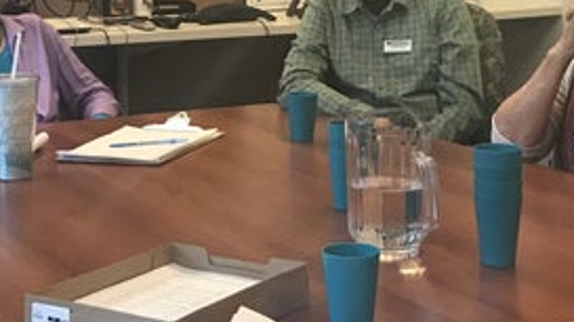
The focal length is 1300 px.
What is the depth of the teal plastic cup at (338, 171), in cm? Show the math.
Opposite edges: (335, 120), (339, 211)
Physical size ≈ 15.0 cm
Size in the image = sqrt((339 - 335)^2 + (211 - 120)^2) = 91 px
Distance = focal length * physical size / size in the image = 1300 * 15.0 / 91 = 214.3 cm
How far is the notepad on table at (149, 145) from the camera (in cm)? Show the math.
Opposite edges: (57, 156), (222, 134)
Physical size ≈ 34.5 cm
Size in the image = sqrt((222 - 57)^2 + (156 - 134)^2) = 166 px
Distance = focal length * physical size / size in the image = 1300 * 34.5 / 166 = 270.2 cm
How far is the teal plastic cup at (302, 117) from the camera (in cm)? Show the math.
Opposite edges: (301, 91), (299, 143)
Physical size ≈ 11.0 cm
Size in the image = sqrt((301 - 299)^2 + (143 - 91)^2) = 52 px
Distance = focal length * physical size / size in the image = 1300 * 11.0 / 52 = 275.0 cm
